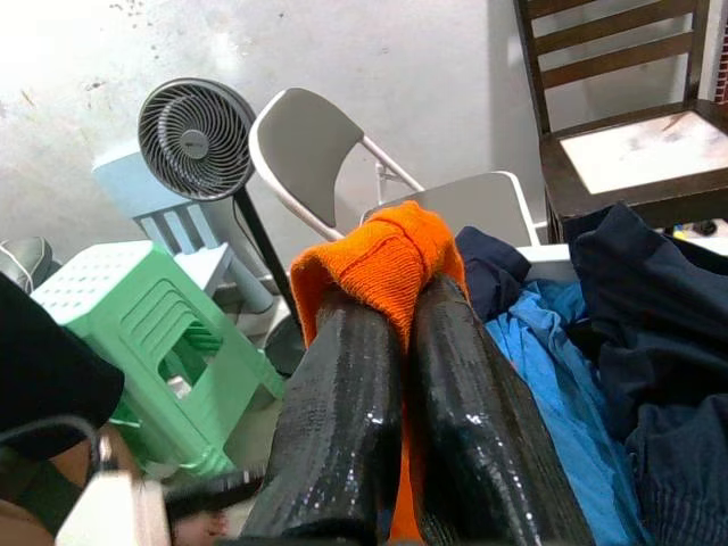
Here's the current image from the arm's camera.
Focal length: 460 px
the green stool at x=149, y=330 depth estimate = 97.3 cm
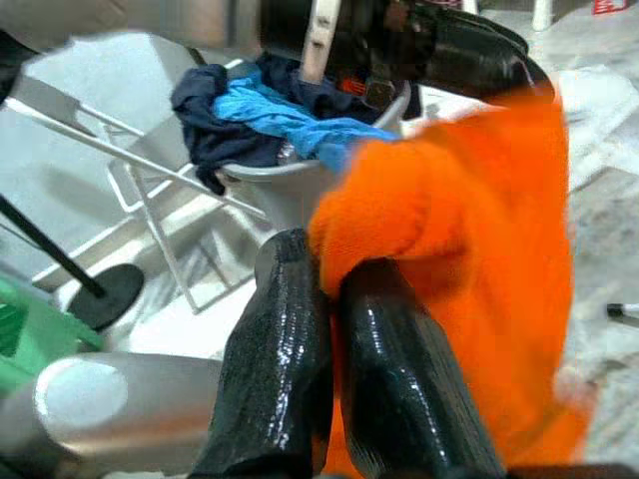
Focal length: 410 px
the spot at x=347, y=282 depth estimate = 6.8 cm
